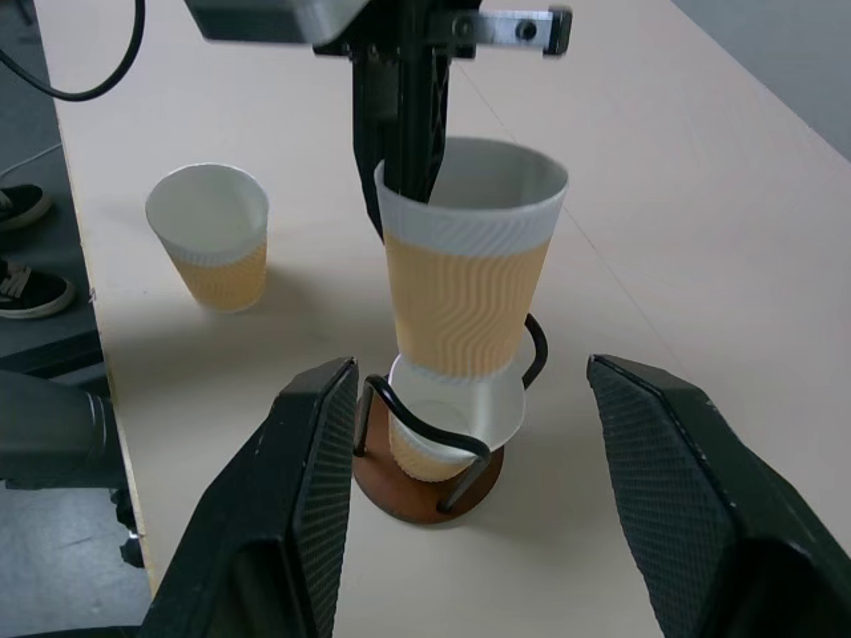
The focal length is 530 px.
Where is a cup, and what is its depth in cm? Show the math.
Position in the image: (208, 209)
Endpoints: (182, 167), (260, 296)
Size in pixels = √((260 - 182)² + (296 - 167)²) = 151 px
Real size ≈ 10.2 cm
Distance = focal length × real size / size in pixels = 530 × 10.2 / 151 = 35.8 cm
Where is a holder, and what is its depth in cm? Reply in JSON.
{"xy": [454, 497], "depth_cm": 29.8}
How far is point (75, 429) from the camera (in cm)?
47.4
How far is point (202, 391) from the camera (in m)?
0.36
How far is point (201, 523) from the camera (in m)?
0.06
